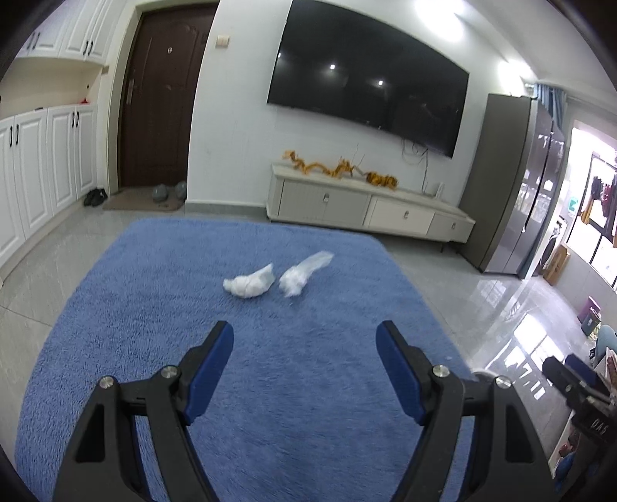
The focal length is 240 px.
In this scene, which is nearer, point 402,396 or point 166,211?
point 402,396

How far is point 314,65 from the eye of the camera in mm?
1124

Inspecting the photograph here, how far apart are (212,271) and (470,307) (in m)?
1.572

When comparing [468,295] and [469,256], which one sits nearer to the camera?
[468,295]

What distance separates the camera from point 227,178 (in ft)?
4.994

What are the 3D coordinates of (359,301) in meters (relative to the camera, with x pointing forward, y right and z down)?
(0.355, 0.082, 0.062)

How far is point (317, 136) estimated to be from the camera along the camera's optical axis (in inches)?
57.90

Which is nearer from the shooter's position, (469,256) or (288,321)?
(288,321)

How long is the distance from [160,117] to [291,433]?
245.9 cm

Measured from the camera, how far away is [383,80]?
4.054 ft

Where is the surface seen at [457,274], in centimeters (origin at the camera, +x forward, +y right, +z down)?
(162.2, 122.2, 10.5)

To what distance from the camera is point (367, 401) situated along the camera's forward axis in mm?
214

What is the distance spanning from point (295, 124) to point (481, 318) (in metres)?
1.765

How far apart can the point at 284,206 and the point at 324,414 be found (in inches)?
51.80

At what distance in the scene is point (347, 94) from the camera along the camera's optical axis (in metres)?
1.278

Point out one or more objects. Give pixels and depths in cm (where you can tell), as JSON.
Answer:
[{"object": "grey fridge", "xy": [512, 185]}, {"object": "brown door", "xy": [158, 96], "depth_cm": 148.0}, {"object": "blue fuzzy cover", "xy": [154, 308], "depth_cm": 25.9}, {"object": "large TV", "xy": [366, 77], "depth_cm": 121.2}, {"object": "TV cabinet", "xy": [366, 209], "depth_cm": 153.7}, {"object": "wadded tissue", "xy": [250, 284], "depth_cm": 30.7}]

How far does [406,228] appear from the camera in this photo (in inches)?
66.84

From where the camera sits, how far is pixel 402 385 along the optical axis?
3.11 inches
